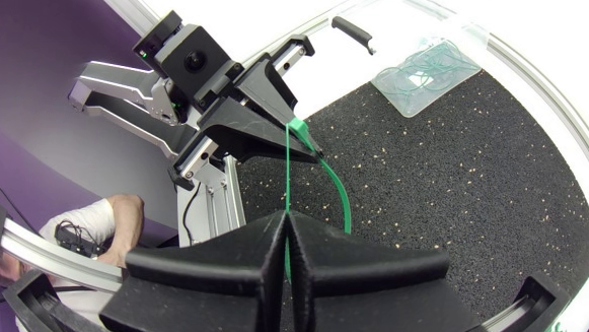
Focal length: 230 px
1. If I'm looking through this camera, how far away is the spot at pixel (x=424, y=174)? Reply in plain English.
The spot at pixel (x=424, y=174) lies at roughly 0.322m from the camera.
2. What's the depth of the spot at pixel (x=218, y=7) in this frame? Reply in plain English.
The camera depth at the spot at pixel (x=218, y=7) is 0.557m.
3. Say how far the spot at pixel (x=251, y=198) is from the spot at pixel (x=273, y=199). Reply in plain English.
The vector from the spot at pixel (x=251, y=198) to the spot at pixel (x=273, y=199) has a length of 0.053m.
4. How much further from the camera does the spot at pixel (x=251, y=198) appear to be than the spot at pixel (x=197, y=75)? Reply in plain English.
The extra depth of the spot at pixel (x=251, y=198) over the spot at pixel (x=197, y=75) is 0.306m.
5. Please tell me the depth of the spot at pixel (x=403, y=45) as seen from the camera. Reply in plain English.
The distance from the camera to the spot at pixel (x=403, y=45) is 0.227m.
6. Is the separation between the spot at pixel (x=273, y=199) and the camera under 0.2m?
no
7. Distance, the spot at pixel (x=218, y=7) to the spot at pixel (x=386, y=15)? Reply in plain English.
From the spot at pixel (x=218, y=7) to the spot at pixel (x=386, y=15) it is 0.500m.
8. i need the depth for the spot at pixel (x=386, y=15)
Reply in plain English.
From where the picture was taken, the spot at pixel (x=386, y=15) is about 0.356m away.
